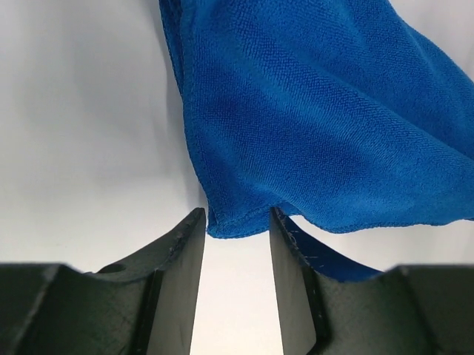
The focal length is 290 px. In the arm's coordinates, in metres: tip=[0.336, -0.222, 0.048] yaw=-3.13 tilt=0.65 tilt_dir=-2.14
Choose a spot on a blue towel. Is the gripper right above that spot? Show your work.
Blue towel: pixel (328, 115)
Where the gripper would land: (221, 197)
Offset right in the picture ≈ 0.057 m
Offset up in the picture ≈ 0.045 m
Picture right, in the arm's axes = (cos(yaw), sin(yaw)) = (cos(-3.13), sin(-3.13)) = (-1.000, -0.012)
Picture up, in the arm's axes = (-sin(yaw), cos(yaw)) = (0.012, -1.000)
Move = offset right * picture right + offset up * picture up = 0.057 * (-1.000, -0.012) + 0.045 * (0.012, -1.000) = (-0.056, -0.046) m
Target = tip + move = (0.336, -0.222) + (-0.056, -0.046) = (0.280, -0.268) m
Distance to move = sqrt((-0.056)^2 + (-0.046)^2) = 0.072 m
Lined up (within 0.02 m)? 0.072 >= 0.02, so no
